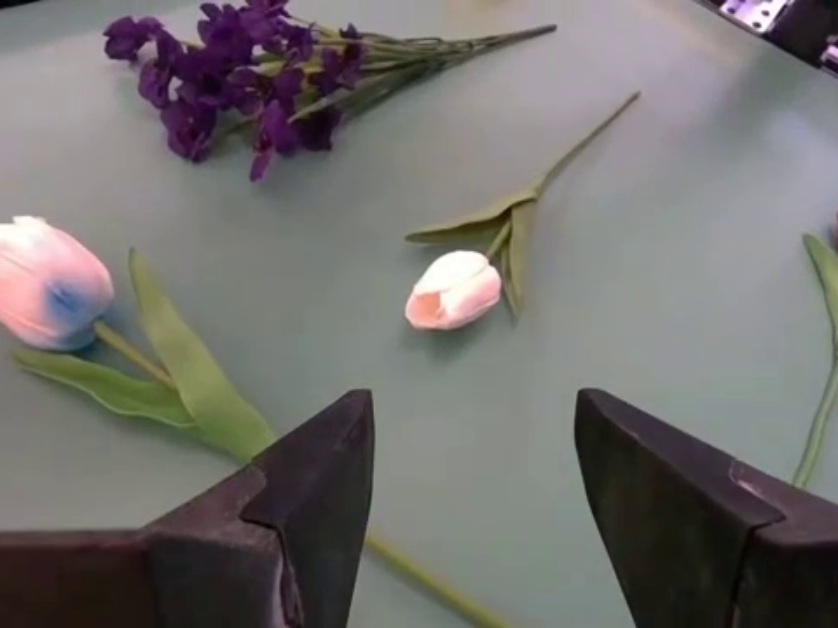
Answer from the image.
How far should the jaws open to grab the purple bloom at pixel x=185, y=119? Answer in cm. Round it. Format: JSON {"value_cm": 2}
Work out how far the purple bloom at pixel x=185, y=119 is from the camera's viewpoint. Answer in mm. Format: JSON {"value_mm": 268}
